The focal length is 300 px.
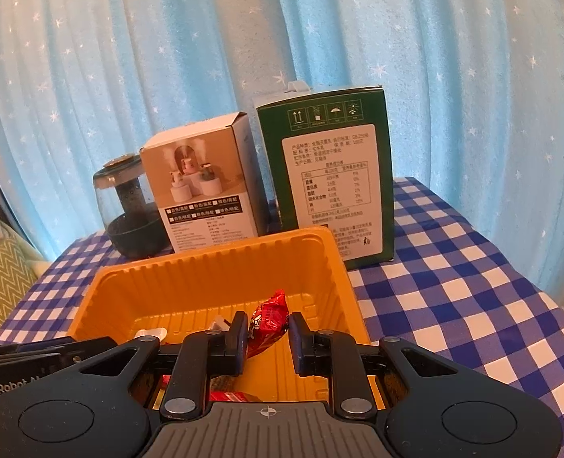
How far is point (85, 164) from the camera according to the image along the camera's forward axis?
78.2cm

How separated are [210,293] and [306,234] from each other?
0.124 metres

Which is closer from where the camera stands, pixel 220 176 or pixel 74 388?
pixel 74 388

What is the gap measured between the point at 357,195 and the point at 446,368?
0.837 feet

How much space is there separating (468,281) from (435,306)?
0.060 metres

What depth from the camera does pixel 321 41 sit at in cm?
54.5

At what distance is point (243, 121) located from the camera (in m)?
0.386

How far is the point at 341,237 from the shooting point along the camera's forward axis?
33.1 cm

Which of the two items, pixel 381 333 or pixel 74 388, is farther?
pixel 381 333

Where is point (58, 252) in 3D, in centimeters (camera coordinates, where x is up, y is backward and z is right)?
(-9.0, -104.9, -97.3)

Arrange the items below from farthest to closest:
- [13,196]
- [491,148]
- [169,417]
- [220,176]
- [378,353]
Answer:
[13,196], [491,148], [220,176], [378,353], [169,417]

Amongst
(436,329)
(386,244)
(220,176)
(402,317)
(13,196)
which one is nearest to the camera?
(436,329)

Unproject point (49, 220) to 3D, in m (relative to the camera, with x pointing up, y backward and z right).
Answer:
(0.052, -0.974, -0.961)

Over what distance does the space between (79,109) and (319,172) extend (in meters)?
0.789

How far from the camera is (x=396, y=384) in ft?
0.223

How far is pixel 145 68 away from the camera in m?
0.581

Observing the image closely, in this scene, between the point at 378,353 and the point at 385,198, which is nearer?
the point at 378,353

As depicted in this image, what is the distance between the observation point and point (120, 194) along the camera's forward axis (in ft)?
1.462

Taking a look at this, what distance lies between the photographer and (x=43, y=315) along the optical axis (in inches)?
14.44

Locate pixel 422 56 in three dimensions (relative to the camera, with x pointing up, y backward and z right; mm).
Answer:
(324, -451, 265)

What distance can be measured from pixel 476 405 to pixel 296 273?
26.6 centimetres

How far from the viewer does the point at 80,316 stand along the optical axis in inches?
9.86

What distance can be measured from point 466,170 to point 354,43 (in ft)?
1.197
